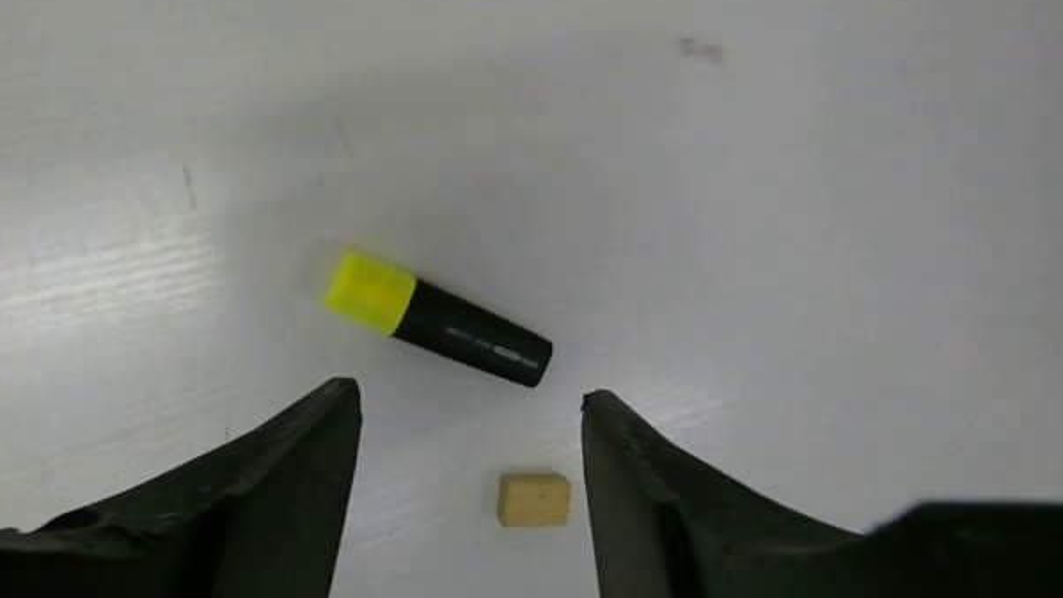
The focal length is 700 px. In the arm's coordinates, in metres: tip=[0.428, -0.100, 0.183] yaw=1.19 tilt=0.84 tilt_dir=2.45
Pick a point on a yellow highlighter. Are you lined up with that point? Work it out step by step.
Yellow highlighter: at (371, 288)
Going straight down, the gripper lands at: (368, 328)
Offset right in the picture ~ 0.001 m
Offset up in the picture ~ 0.017 m
Picture right, in the arm's axes = (cos(yaw), sin(yaw)) = (cos(1.19), sin(1.19)) = (0.372, 0.928)
Picture up, in the arm's axes = (-sin(yaw), cos(yaw)) = (-0.928, 0.372)
Move = offset right * picture right + offset up * picture up = 0.001 * (0.372, 0.928) + 0.017 * (-0.928, 0.372) = (-0.015, 0.007) m
New position = tip + move = (0.428, -0.100) + (-0.015, 0.007) = (0.413, -0.093) m
Distance to move = sqrt((-0.015)**2 + 0.007**2) = 0.017 m
Lined up (within 0.02 m)? 0.017 < 0.02, so yes
